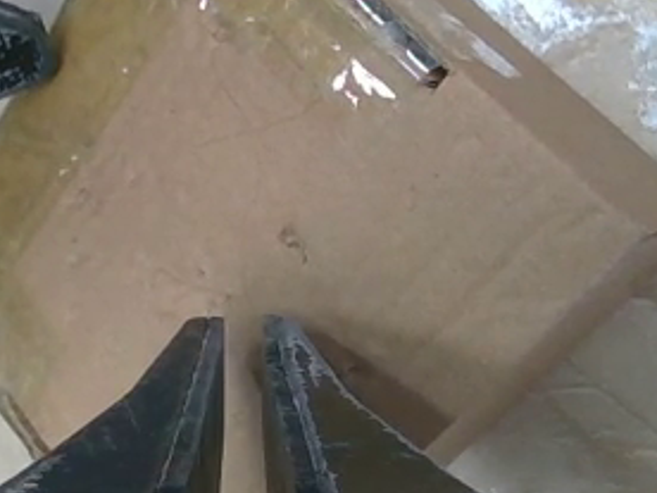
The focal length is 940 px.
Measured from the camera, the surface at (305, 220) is 14.7cm away.
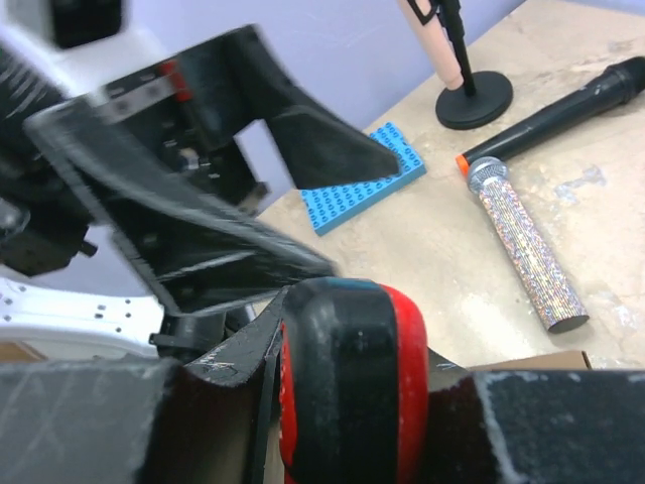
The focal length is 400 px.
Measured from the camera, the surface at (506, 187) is 46.3cm away.
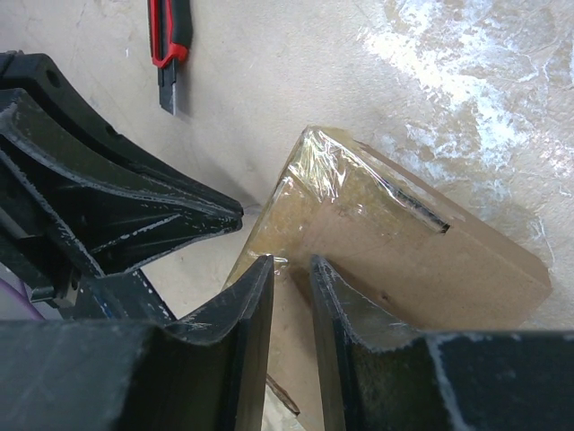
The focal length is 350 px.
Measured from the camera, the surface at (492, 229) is 15.8cm away.
